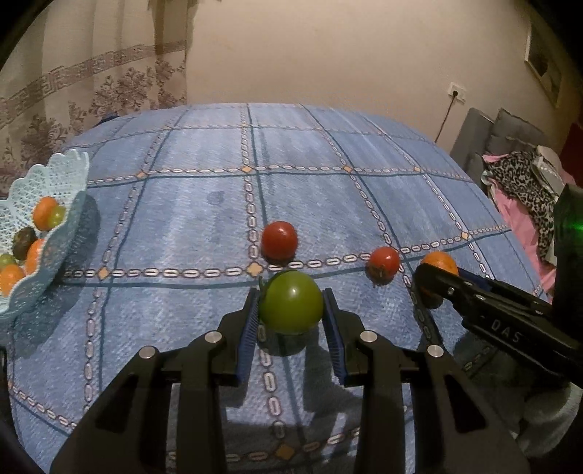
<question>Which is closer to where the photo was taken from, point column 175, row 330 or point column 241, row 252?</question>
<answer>point column 175, row 330</answer>
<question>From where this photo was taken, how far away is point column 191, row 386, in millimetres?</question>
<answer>51 millimetres</answer>
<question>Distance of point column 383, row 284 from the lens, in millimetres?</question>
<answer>170 millimetres</answer>
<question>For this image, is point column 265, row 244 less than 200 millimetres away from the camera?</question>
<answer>yes</answer>
